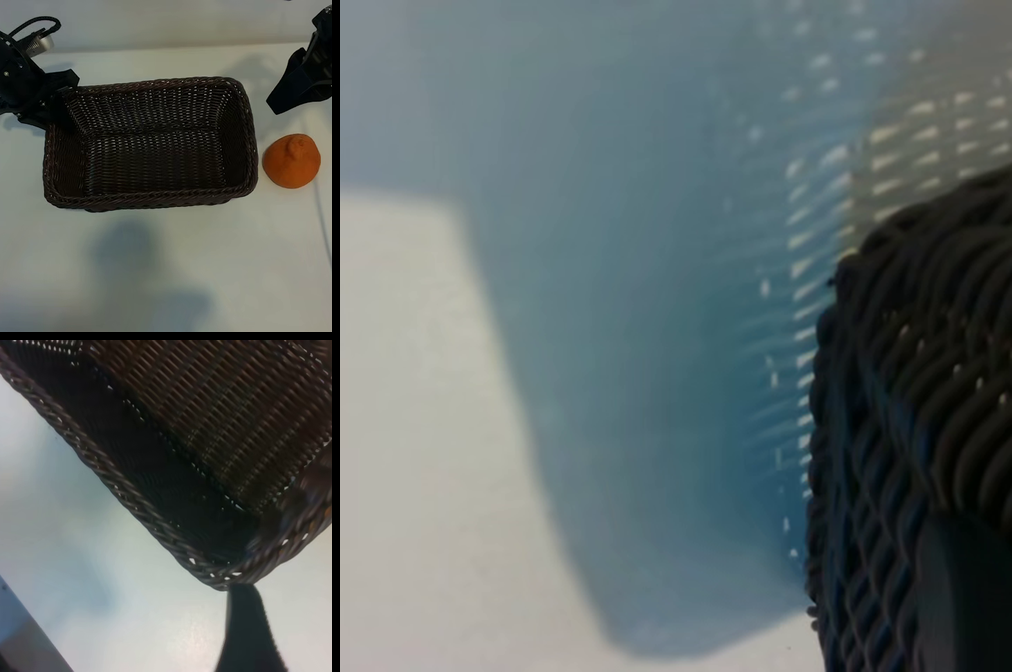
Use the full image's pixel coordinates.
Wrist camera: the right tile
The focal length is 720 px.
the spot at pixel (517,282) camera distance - 13 cm.
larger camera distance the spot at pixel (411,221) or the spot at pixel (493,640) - The spot at pixel (493,640).
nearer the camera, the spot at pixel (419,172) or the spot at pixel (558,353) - The spot at pixel (419,172).
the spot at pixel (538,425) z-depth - 15 cm.
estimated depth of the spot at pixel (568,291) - 14 cm.
